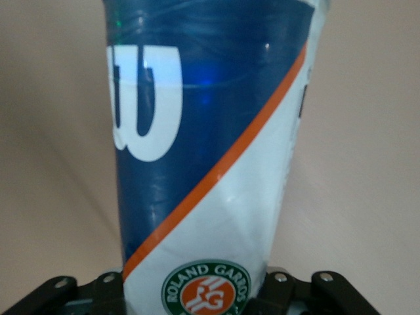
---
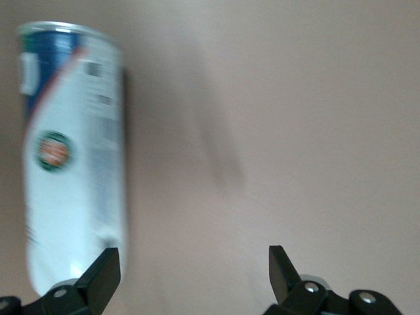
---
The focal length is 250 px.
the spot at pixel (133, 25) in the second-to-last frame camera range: 2.7 inches
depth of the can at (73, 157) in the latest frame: 7.5 inches
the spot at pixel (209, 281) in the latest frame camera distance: 10.5 inches
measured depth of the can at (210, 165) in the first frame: 2.9 inches
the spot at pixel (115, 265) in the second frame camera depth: 5.6 inches
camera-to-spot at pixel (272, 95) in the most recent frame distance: 10.4 inches
